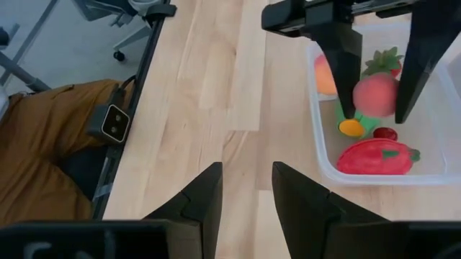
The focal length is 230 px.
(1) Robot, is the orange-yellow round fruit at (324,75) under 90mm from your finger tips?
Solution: no
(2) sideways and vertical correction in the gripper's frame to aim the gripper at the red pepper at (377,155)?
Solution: 134mm right, 47mm down
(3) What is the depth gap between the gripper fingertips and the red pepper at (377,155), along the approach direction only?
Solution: around 110mm
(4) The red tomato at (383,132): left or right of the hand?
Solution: right
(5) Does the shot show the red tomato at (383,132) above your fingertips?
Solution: yes
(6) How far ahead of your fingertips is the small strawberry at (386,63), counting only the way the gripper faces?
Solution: around 174mm
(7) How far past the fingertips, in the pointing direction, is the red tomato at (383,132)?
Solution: around 147mm
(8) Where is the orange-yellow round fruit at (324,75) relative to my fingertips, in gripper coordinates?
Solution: 94mm right, 23mm up, 167mm forward
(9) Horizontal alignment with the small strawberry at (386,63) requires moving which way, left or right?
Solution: right
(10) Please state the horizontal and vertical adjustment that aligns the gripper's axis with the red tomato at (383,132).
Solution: 161mm right, 37mm down
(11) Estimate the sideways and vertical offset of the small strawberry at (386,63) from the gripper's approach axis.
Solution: 164mm right, 36mm up
